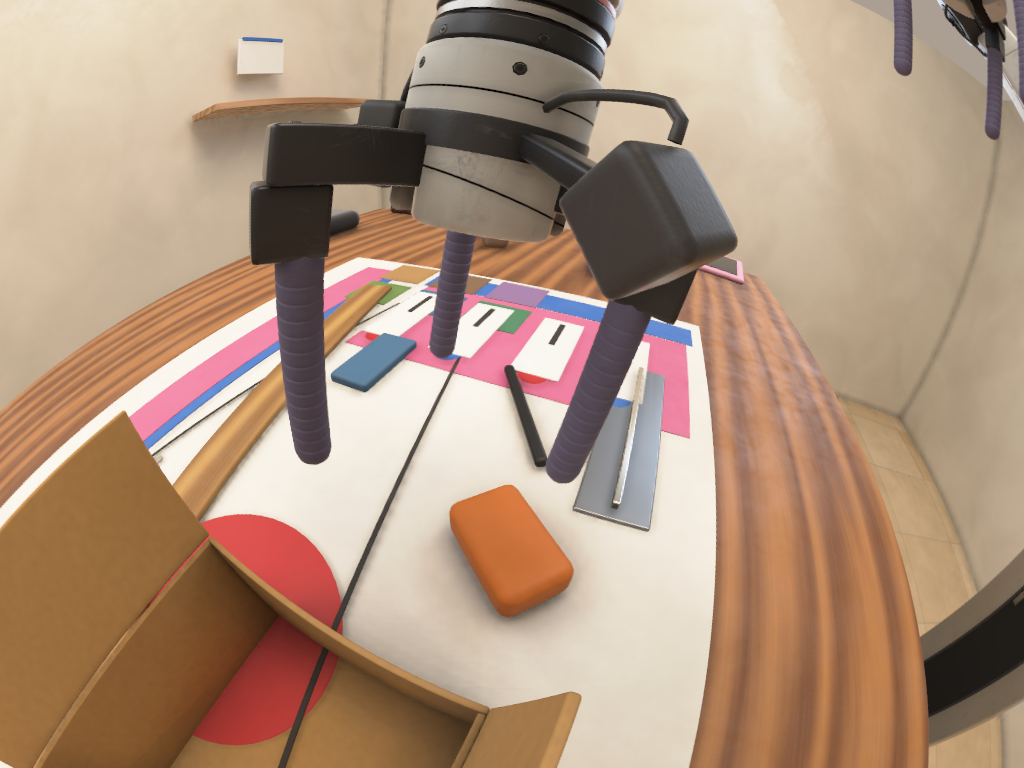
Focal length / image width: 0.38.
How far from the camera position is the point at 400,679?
0.349 ft

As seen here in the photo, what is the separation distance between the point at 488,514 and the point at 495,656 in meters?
0.087

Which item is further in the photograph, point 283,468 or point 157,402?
point 157,402

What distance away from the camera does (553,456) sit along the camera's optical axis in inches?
6.76

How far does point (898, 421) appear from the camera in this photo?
1.631 metres

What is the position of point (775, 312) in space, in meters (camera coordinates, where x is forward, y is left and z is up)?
(0.680, -0.559, 0.152)

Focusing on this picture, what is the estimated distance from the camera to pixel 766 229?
1560 mm

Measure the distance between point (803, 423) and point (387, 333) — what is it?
520 mm

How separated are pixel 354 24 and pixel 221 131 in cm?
104.9

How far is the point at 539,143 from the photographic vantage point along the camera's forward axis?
0.289 ft

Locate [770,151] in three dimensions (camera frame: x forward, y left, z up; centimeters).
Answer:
(134.4, -125.5, 112.9)

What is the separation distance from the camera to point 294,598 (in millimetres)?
188

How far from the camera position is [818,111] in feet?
3.648

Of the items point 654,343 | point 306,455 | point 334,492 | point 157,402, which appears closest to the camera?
point 306,455

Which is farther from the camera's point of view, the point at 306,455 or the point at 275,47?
the point at 275,47

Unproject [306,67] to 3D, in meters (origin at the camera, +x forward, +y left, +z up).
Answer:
(1.269, 1.020, 1.571)

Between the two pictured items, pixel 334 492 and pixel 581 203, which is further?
pixel 334 492

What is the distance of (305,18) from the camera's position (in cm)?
108.4

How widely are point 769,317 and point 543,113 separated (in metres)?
0.755

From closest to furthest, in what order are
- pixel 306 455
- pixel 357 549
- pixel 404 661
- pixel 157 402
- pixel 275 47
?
pixel 306 455, pixel 404 661, pixel 357 549, pixel 157 402, pixel 275 47

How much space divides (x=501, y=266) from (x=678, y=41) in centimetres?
170.6

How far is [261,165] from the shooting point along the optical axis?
1326 mm

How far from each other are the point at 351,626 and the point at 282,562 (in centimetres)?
6.7
